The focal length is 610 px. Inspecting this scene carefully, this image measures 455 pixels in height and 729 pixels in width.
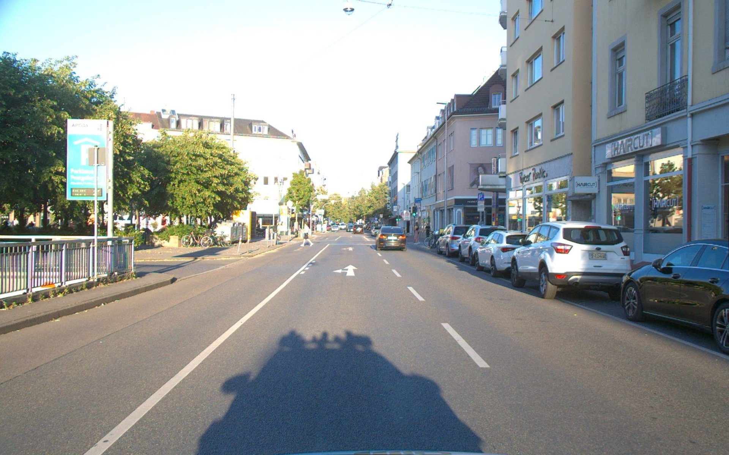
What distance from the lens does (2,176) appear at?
22829mm

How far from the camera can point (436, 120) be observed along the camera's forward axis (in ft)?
242

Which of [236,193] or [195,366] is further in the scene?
[236,193]

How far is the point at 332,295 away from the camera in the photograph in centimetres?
1338

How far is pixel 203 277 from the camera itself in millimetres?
18818

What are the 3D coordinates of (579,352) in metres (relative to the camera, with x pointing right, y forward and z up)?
(2.60, 7.61, -1.52)

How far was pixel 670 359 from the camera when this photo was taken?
23.9ft

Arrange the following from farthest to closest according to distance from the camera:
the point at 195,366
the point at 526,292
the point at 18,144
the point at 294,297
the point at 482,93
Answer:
the point at 482,93
the point at 18,144
the point at 526,292
the point at 294,297
the point at 195,366

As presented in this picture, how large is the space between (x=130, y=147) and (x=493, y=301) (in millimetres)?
23319

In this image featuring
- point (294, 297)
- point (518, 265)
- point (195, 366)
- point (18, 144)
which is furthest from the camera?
point (18, 144)

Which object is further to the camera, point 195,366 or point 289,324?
point 289,324

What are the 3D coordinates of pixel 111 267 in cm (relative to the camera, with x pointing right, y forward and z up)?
(-651, 1542, -104)

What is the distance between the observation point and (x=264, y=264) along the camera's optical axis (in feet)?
83.8

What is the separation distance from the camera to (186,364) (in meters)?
6.77

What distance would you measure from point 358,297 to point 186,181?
27.5m

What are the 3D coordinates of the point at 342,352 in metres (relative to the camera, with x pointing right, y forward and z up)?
(-0.34, 7.47, -1.49)

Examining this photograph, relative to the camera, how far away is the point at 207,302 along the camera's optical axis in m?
12.4

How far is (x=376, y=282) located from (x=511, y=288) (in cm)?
359

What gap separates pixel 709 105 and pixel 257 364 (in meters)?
14.2

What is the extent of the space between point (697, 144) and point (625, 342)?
10.6 metres

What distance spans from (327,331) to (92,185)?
10.0 m

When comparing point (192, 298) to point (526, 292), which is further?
point (526, 292)

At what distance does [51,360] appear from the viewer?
7.09m
